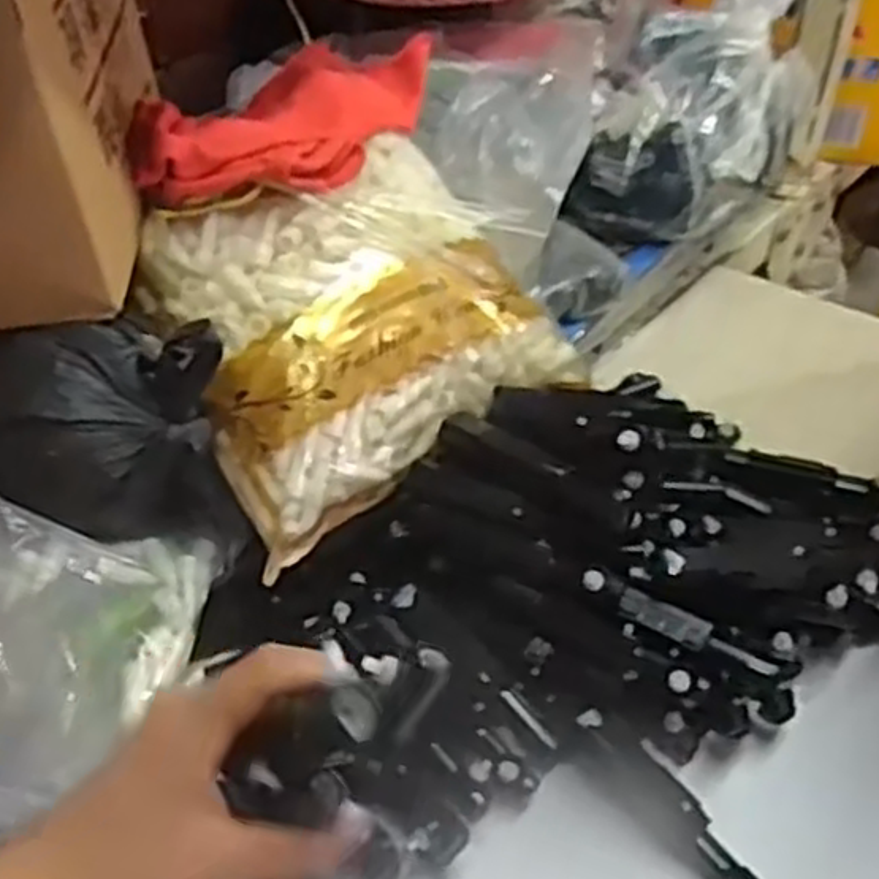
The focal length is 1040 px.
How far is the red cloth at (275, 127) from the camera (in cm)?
62.7
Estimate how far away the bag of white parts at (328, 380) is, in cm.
61.0
